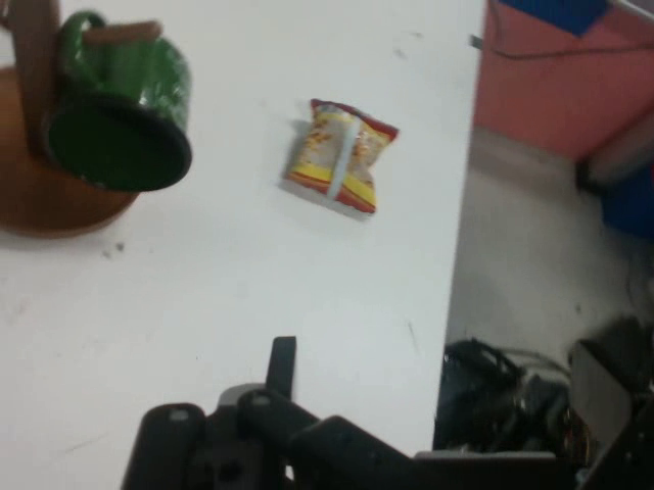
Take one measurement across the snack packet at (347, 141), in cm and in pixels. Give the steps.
Real size: about 8.4 cm
Edge pixels: (330, 197), (357, 110)
Size in pixels = sqrt((357 - 330)^2 + (197 - 110)^2) = 91 px
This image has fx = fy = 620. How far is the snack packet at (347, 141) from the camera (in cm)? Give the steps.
Distance from the camera = focal length * real size / size in pixels = 620 * 8.4 / 91 = 57.2 cm
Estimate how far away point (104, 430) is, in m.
0.408
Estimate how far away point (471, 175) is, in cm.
132.5
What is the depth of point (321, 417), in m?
0.457
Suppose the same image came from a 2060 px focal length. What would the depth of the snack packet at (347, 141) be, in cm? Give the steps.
Distance from the camera = focal length * real size / size in pixels = 2060 * 8.4 / 91 = 190.2 cm
